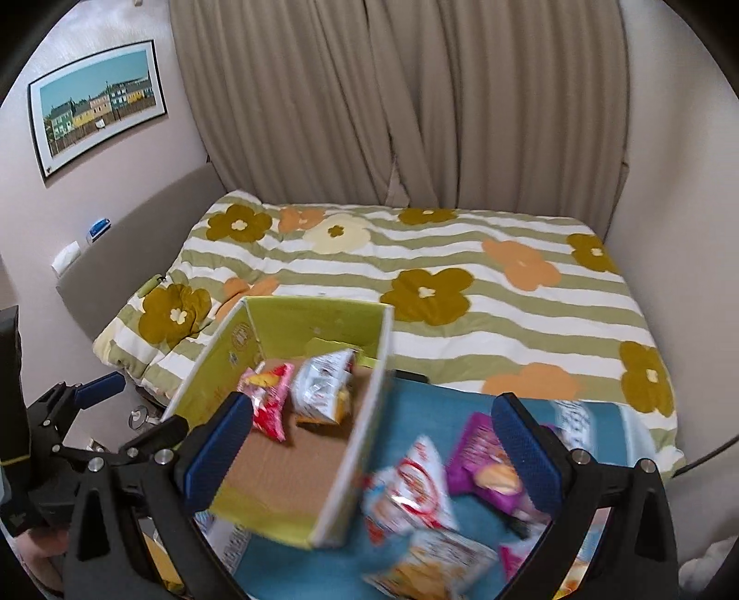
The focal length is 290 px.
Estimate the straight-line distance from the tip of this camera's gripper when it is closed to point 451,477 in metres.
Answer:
0.23

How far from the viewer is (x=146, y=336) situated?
719mm

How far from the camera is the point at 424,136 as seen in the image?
1.07 metres

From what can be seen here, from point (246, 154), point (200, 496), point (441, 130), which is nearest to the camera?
point (200, 496)

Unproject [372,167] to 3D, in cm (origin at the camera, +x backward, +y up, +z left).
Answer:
(-121.1, 69.8, -1.0)

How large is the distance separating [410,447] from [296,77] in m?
1.46

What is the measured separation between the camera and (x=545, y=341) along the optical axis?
0.65 meters

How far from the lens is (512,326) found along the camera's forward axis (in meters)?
0.67

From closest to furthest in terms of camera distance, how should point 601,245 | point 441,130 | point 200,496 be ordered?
1. point 200,496
2. point 601,245
3. point 441,130

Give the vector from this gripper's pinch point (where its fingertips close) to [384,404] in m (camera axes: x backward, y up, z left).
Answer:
(-0.238, -0.082, -0.017)

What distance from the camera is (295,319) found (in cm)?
43.9

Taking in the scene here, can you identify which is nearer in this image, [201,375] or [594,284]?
[201,375]

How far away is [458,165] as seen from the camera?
1.17 meters

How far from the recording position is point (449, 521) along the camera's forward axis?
22.4 cm

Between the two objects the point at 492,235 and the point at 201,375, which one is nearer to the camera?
the point at 201,375

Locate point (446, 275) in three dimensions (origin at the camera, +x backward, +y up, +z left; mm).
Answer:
(-840, 122, -232)

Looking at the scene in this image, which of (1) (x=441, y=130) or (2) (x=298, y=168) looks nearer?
(1) (x=441, y=130)

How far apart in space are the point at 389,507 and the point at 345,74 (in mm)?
1388

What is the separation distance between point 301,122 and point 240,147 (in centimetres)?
37.2

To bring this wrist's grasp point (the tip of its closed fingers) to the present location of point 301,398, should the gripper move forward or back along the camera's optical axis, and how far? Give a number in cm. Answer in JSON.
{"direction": "forward", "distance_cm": 22.2}

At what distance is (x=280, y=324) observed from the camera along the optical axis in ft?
1.48

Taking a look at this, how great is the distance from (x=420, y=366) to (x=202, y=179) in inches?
56.10

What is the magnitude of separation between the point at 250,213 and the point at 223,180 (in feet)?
1.28

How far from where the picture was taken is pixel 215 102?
39.56 inches

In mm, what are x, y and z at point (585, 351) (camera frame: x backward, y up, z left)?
(-598, -96, -578)

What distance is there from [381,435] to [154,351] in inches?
32.26

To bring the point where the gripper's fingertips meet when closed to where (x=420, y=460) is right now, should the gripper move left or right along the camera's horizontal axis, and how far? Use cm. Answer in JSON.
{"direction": "right", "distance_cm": 5.4}
